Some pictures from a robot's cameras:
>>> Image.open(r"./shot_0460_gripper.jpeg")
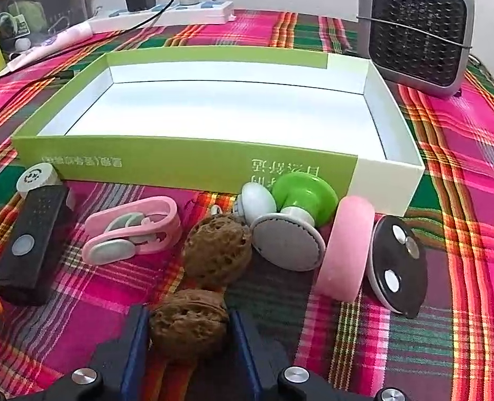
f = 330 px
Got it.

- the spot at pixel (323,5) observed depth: 54 cm
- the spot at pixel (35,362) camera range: 11 cm
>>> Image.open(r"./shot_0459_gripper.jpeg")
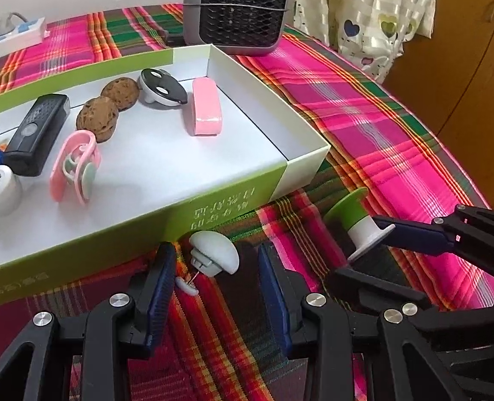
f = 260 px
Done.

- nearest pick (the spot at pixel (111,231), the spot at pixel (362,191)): The spot at pixel (111,231)
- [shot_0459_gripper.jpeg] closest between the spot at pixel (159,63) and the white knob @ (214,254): The white knob @ (214,254)
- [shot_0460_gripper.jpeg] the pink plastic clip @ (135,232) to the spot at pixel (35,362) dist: 8 cm
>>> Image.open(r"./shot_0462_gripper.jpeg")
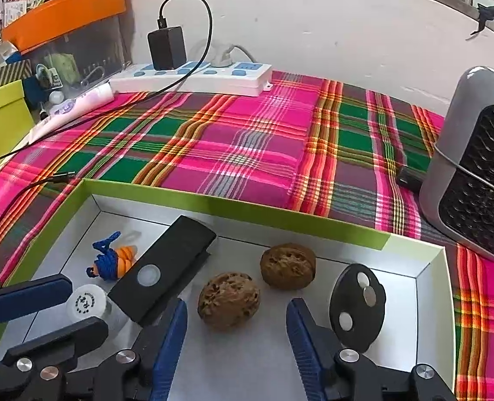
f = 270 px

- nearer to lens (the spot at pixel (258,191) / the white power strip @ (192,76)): The spot at pixel (258,191)
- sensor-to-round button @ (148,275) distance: 13 cm
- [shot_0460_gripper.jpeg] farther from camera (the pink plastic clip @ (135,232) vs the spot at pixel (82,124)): The spot at pixel (82,124)
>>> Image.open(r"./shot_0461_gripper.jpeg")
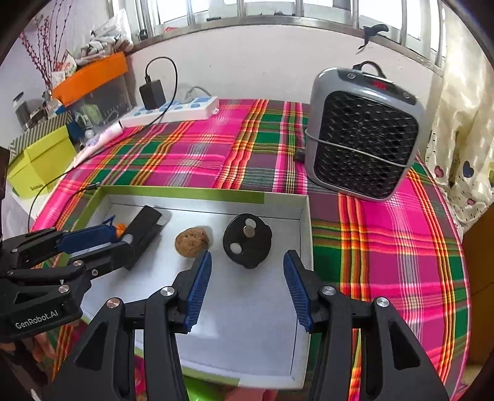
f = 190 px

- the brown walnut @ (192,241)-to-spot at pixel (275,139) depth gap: 13 cm
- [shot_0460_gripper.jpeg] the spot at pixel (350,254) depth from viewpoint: 12 cm
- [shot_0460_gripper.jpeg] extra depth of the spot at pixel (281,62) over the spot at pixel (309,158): 11 cm
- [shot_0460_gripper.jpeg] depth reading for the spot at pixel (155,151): 16 cm
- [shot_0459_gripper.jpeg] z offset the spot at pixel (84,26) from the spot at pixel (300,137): 12 cm
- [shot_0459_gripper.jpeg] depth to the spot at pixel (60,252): 8 cm
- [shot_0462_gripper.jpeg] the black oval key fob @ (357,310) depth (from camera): 11 cm
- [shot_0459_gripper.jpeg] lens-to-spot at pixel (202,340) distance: 11 cm
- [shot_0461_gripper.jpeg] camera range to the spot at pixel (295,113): 34 cm
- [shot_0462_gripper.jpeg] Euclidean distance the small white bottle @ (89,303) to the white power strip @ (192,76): 31 cm
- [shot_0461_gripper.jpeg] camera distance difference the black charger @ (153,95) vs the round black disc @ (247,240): 18 cm
